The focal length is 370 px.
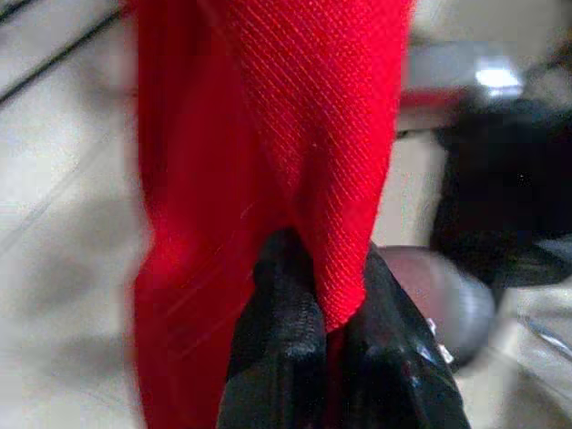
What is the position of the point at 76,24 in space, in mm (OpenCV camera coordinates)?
(-508, -461, 883)

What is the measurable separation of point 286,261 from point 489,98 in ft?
1.12

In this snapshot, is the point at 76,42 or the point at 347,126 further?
the point at 76,42

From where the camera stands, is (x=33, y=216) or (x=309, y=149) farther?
(x=33, y=216)

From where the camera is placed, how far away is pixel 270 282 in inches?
2.50

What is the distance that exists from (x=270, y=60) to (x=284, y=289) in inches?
1.45

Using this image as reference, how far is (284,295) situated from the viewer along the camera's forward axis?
0.200 ft

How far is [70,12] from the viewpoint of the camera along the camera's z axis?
885 millimetres

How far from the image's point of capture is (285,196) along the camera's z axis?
63 mm

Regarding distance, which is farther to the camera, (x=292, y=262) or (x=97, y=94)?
(x=97, y=94)

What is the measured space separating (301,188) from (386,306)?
0.079ft

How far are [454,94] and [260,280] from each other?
350mm

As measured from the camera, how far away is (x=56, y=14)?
875 mm

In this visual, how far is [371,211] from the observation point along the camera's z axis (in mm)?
60

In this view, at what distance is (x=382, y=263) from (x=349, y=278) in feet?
0.03

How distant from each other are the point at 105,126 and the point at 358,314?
0.95 metres

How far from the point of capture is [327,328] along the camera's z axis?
0.06 m

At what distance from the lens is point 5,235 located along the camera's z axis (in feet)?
2.44

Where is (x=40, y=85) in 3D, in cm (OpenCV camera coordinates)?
(-56.8, -30.0, 84.5)

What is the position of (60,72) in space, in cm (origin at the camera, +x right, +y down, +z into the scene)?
(-53.4, -33.7, 86.5)

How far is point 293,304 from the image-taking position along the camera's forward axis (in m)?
0.06
